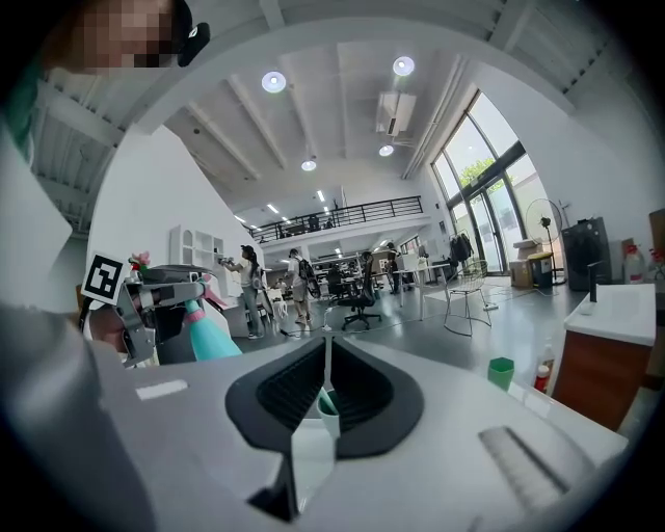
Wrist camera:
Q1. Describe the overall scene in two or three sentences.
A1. A wide fisheye view shows a black gripper over a pale tabletop inside a bright, high-ceilinged workspace. Several people are around, with office chairs, tables and a railed upper level in the background. Tall windows on the right let in daylight, and a fan stands near them.

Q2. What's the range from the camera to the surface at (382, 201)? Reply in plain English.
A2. The surface at (382, 201) sits about 18.2 feet away.

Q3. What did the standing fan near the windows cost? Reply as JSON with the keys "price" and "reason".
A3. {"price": null, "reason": "The photo does not show what the fan cost."}

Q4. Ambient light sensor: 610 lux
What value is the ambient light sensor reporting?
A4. The ambient light sensor reports 610 lux.

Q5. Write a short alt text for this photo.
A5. Fisheye view from a gripper at a white table in a spacious, busy workshop with tall windows.

